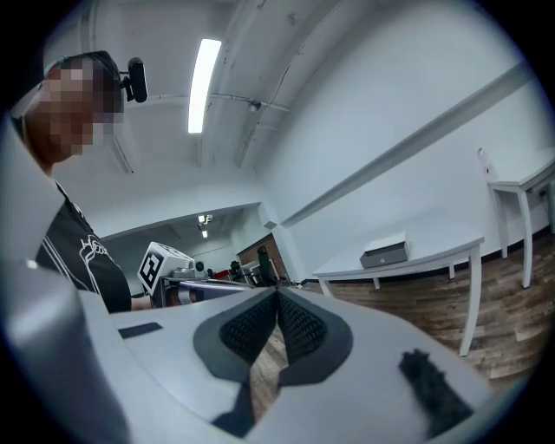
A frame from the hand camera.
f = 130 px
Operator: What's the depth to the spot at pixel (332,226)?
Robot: Looks like 192.2 cm.
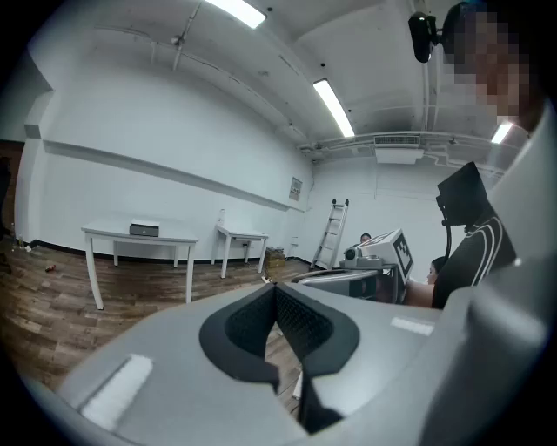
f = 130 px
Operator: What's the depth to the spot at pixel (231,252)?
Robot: Looks like 247.2 cm.
